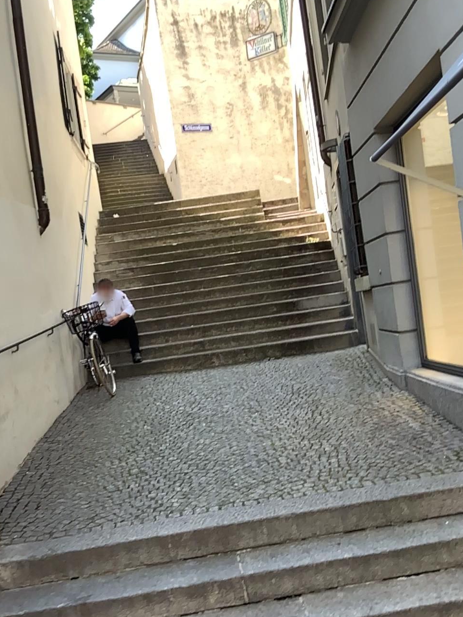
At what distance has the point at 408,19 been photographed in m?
4.69

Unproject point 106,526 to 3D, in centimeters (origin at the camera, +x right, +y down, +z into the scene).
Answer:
(-65, 113, 393)

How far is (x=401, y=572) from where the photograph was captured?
3492mm

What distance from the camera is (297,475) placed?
14.4 ft

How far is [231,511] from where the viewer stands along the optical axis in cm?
390

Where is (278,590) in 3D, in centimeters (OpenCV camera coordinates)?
(22, 129, 343)

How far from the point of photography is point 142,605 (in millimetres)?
3446

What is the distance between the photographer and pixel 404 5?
477cm

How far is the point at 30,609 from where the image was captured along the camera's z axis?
341cm

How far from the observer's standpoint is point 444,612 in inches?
128

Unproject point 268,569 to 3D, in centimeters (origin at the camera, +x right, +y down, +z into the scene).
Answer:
(17, 121, 351)

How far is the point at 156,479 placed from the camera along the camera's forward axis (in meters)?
4.64
